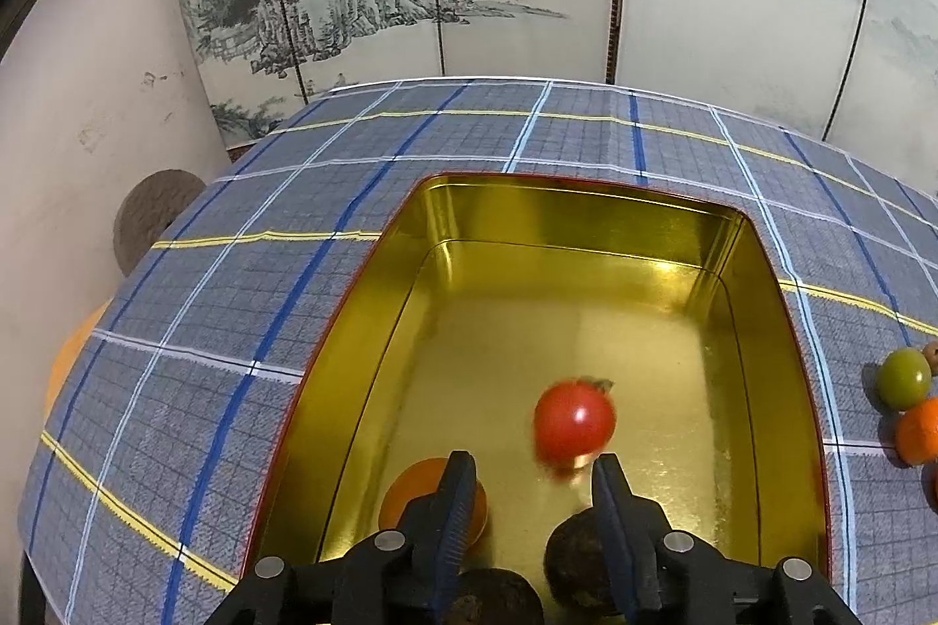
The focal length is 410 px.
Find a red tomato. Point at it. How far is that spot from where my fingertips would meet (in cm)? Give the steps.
Where the fingertips would meet: at (529, 461), depth ≈ 13.1 cm
Red tomato: at (575, 418), depth ≈ 14.3 cm
Forward = object depth - fingertip depth = 14.3 - 13.1 = 1.2 cm
Right of the fingertips ≈ 1.6 cm
Down from the fingertips ≈ -1.2 cm
Straight-line distance = √(forward² + right² + down²) = √(1.2² + 1.6² + (-1.2)²) = 2.3 cm
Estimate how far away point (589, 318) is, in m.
0.204
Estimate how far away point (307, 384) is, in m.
0.123
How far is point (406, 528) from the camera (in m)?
0.082
